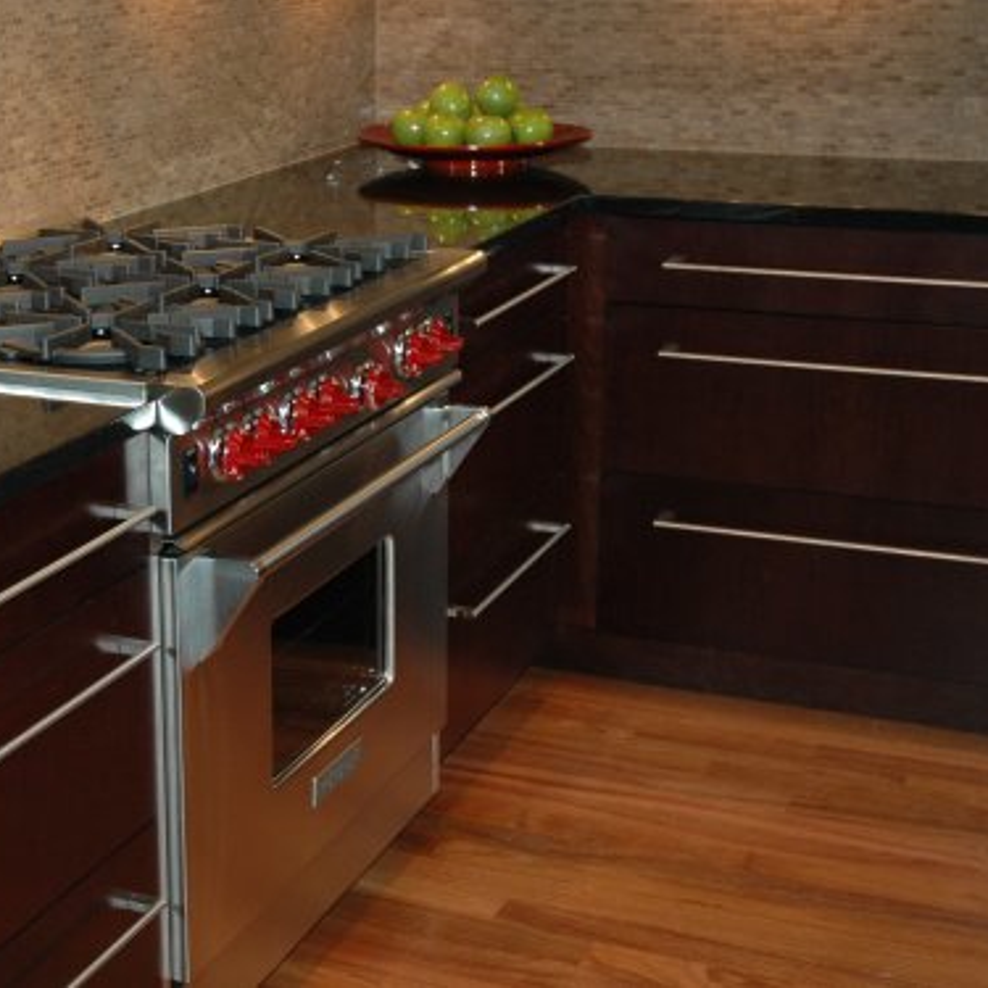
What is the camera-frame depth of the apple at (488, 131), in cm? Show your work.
Opposite edges: (464, 131), (512, 131)
Physical size across the view ≈ 9.1 cm
Size in the image = 512 - 464 = 48 px
Focal length ≈ 2150 px
Distance = focal length * physical size / size in the image = 2150 * 9.1 / 48 = 407.6 cm
